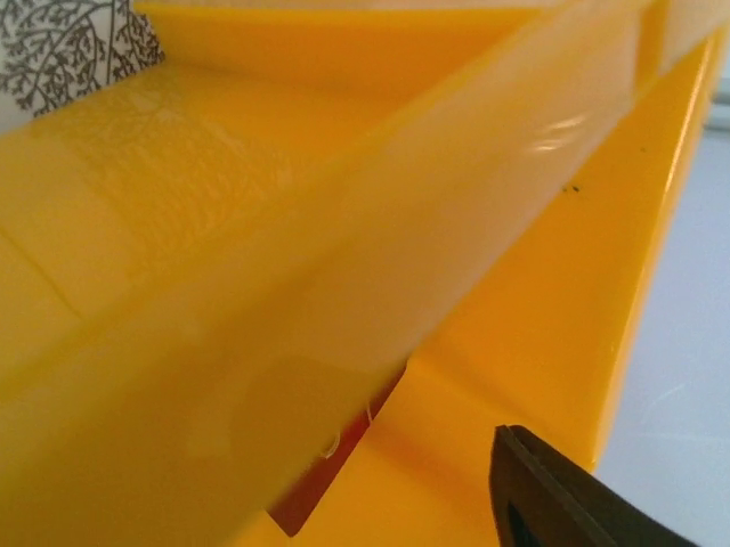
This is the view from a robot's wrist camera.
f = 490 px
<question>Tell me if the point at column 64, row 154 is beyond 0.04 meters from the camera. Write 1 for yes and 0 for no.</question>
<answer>1</answer>
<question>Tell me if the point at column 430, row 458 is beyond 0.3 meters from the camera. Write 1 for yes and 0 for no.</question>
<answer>0</answer>
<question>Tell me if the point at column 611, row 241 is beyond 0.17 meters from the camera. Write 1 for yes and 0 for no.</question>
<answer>0</answer>
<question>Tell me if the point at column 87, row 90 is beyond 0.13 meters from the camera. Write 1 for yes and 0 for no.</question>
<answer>0</answer>
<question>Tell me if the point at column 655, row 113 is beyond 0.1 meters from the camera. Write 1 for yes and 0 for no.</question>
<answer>0</answer>
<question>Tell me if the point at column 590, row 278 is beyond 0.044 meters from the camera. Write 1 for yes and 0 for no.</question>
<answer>1</answer>
